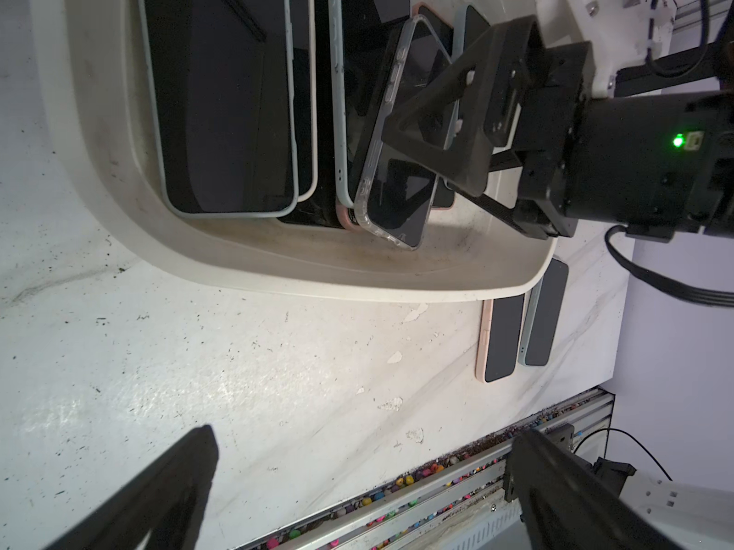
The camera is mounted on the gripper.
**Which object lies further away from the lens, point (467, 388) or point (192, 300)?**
Point (467, 388) is the farther one.

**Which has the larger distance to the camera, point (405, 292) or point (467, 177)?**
It's point (405, 292).

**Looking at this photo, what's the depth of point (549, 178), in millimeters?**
It's roughly 145 millimeters from the lens.

